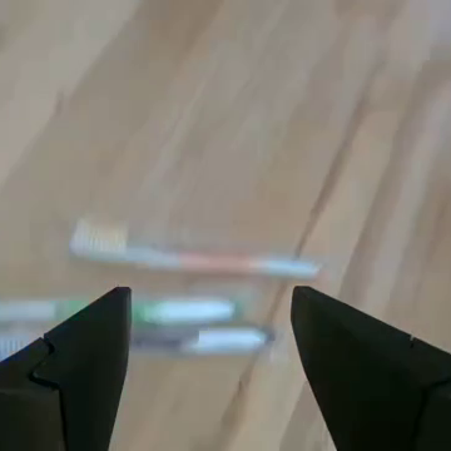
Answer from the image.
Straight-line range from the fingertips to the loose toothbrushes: fifteen centimetres.
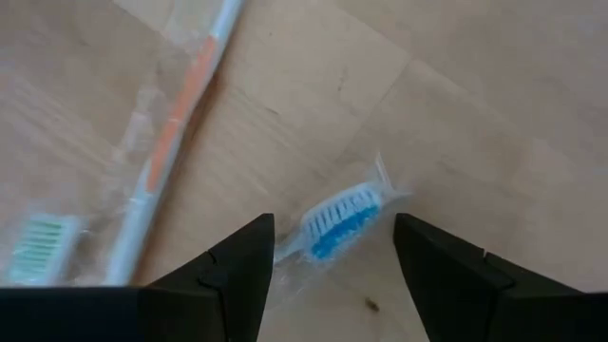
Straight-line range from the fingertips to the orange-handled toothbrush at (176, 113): eight centimetres.
